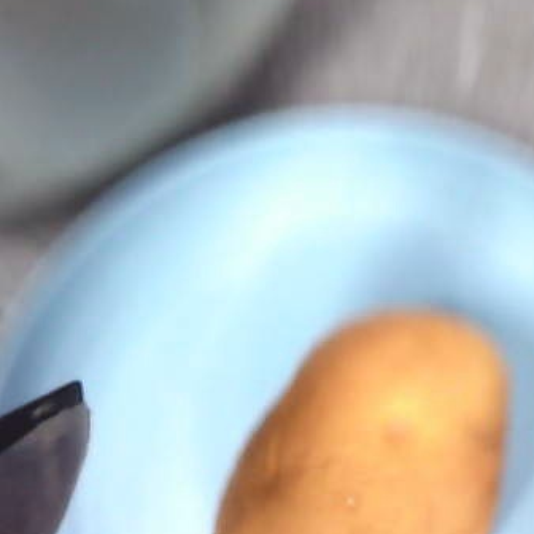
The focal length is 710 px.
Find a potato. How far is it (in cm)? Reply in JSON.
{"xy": [366, 479], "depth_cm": 14.8}
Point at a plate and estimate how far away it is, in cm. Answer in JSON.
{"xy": [288, 224], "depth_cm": 21.8}
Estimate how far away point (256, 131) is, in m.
0.21
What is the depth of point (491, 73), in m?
0.23
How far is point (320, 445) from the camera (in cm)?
15.1
